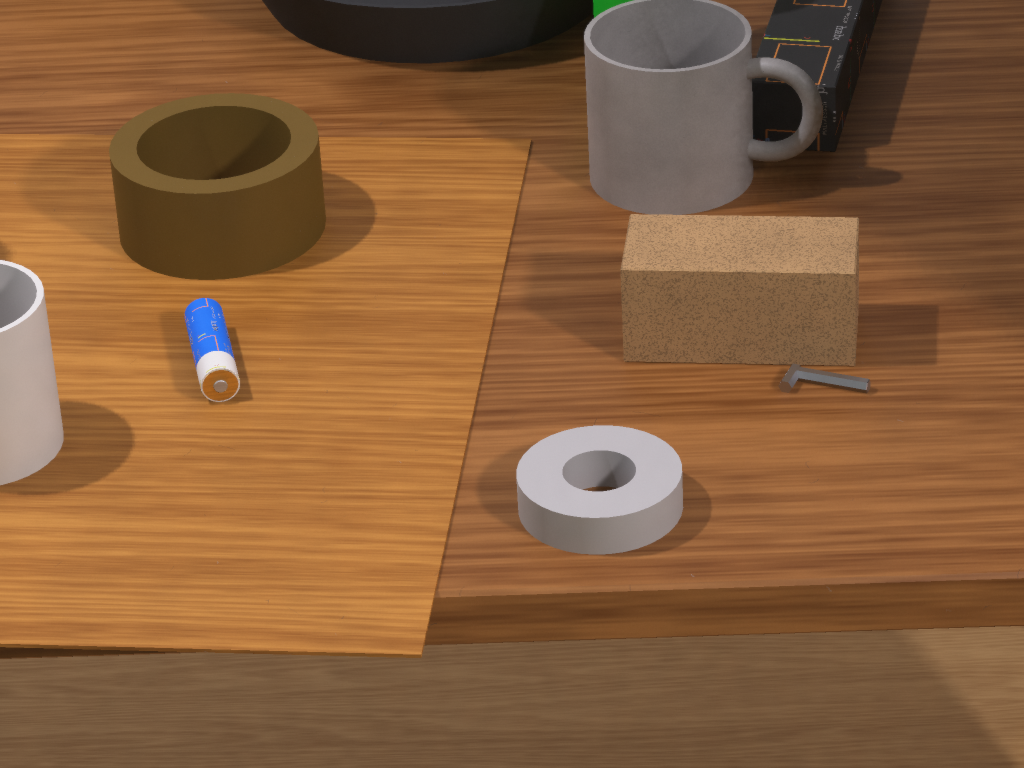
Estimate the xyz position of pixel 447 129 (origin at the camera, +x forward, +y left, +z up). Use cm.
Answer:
(183.9, 3.4, 13.2)

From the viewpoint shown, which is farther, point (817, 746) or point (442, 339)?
point (817, 746)

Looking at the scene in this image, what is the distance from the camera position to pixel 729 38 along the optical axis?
5.806ft

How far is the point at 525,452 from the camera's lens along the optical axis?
157.8 cm

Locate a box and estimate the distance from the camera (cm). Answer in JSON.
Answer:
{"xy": [740, 289], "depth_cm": 160.9}

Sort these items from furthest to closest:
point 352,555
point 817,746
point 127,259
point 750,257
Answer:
point 817,746 > point 127,259 > point 750,257 > point 352,555

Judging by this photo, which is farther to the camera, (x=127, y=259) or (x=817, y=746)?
(x=817, y=746)

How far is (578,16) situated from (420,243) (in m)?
0.244

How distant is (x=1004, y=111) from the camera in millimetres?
1826

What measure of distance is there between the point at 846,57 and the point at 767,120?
0.055 m

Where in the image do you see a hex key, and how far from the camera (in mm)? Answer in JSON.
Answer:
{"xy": [822, 379], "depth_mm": 1610}

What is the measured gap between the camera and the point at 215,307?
65.42 inches

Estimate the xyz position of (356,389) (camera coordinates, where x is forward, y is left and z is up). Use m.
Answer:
(1.626, 0.072, -0.003)

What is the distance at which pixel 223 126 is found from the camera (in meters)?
1.772

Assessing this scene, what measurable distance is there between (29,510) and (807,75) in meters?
0.450

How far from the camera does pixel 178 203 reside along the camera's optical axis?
1.695 metres

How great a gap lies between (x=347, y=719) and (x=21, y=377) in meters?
1.328

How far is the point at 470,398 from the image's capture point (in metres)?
1.615

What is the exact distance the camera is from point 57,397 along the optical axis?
158.9 centimetres
